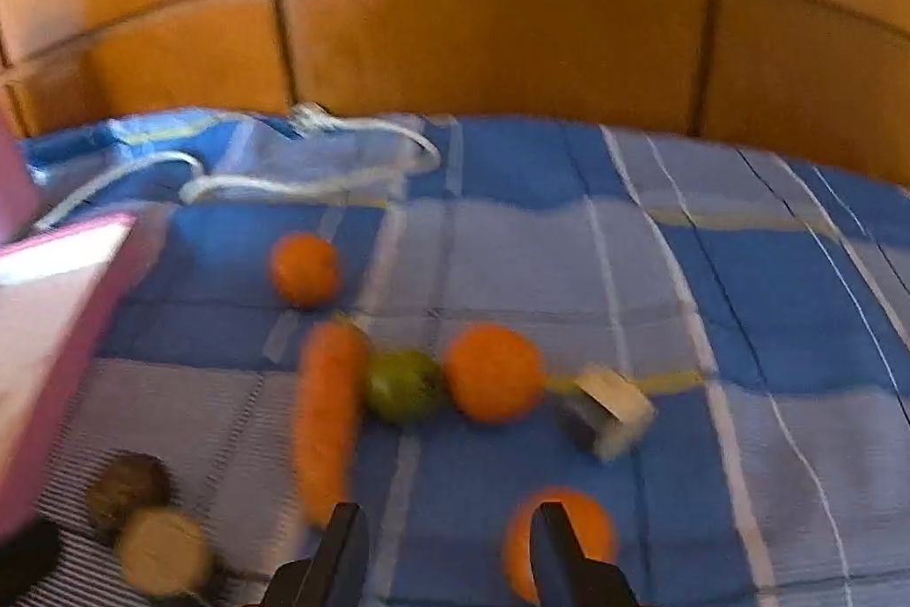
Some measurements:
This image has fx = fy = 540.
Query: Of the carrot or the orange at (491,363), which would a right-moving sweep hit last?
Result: The orange
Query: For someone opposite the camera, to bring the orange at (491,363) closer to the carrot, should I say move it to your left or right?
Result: Right
